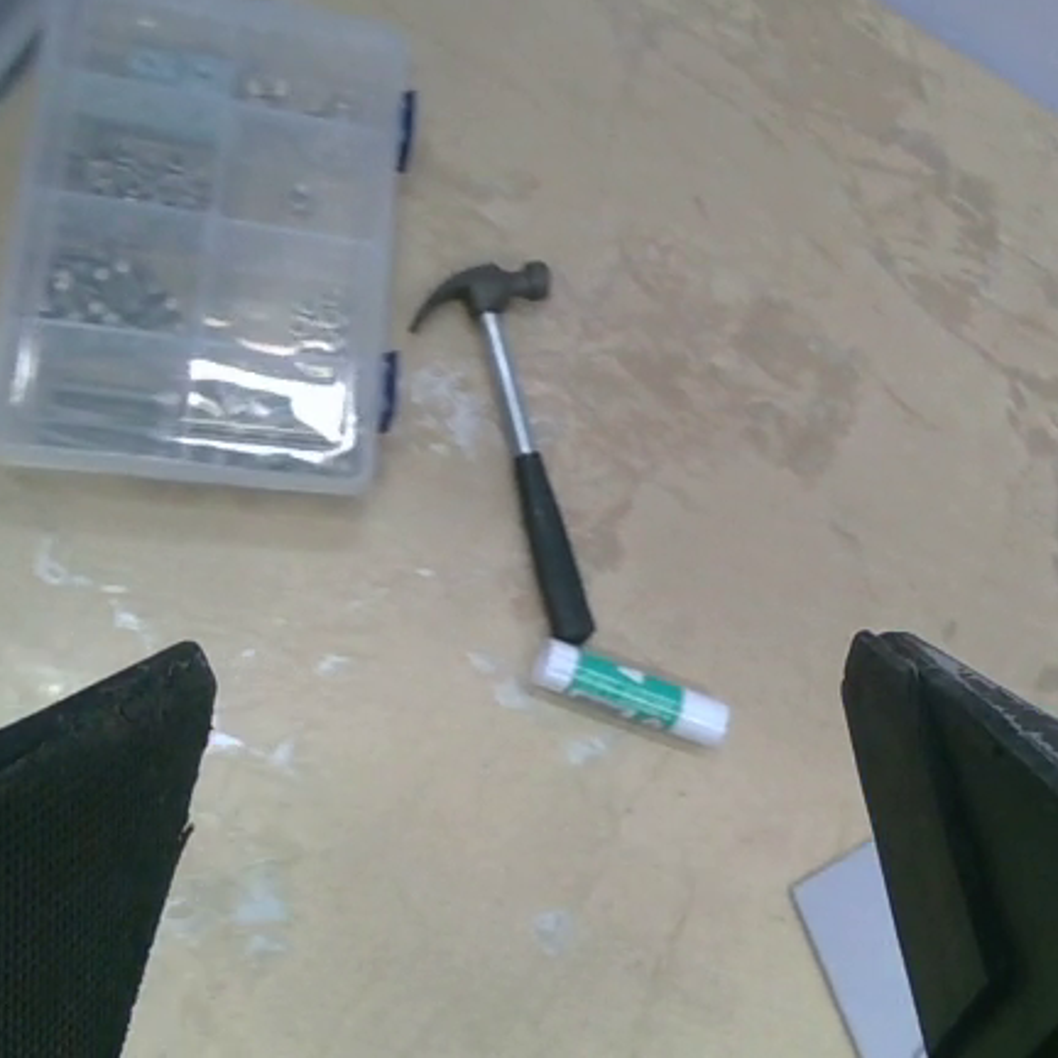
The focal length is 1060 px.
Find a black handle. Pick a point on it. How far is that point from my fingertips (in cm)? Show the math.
Where the fingertips would meet: pixel (547, 652), depth: about 14.8 cm
Black handle: pixel (569, 618), depth: about 43.2 cm
Ahead = object depth - fingertip depth = 43.2 - 14.8 = 28.4 cm
Right of the fingertips: about -0.6 cm
Down from the fingertips: about 3.3 cm
Distance = sqrt(ahead^2 + right^2 + down^2) = sqrt(28.4^2 + (-0.6)^2 + 3.3^2) = 28.6 cm
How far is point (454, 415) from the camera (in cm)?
45.0
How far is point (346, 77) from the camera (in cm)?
43.0
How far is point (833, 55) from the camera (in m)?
0.58
